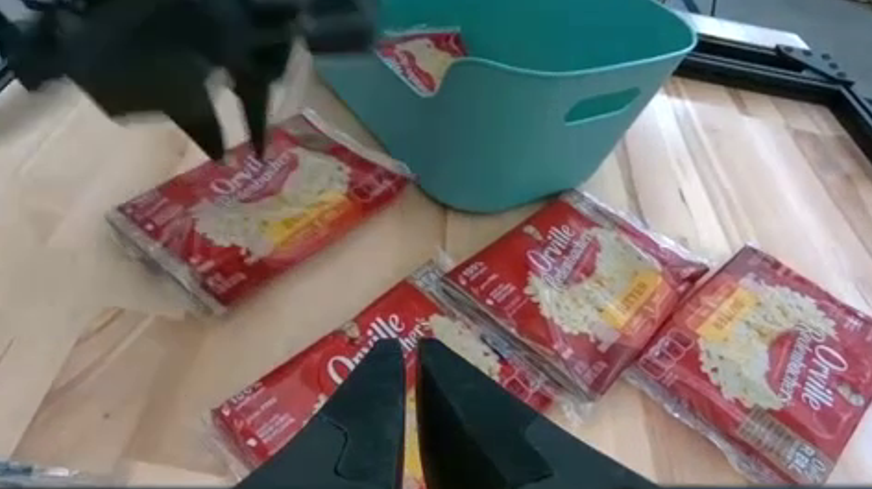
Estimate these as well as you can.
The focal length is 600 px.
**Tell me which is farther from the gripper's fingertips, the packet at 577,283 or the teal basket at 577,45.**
the teal basket

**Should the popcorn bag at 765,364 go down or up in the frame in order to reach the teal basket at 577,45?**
up

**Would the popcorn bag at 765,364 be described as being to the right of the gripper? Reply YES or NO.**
YES

